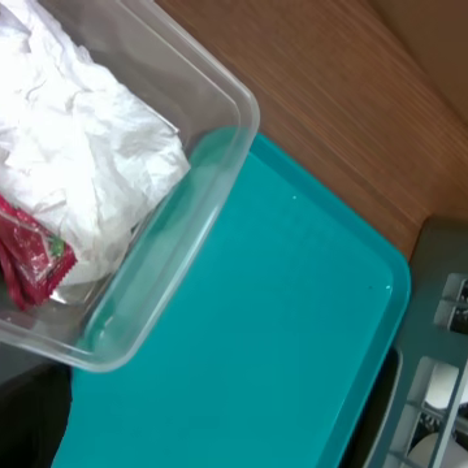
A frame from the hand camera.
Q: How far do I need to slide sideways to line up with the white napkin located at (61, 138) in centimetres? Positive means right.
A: -13.5
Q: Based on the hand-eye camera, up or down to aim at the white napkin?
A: up
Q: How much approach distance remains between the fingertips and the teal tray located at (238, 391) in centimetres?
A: 21.6
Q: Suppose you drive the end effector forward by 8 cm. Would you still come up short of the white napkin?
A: yes
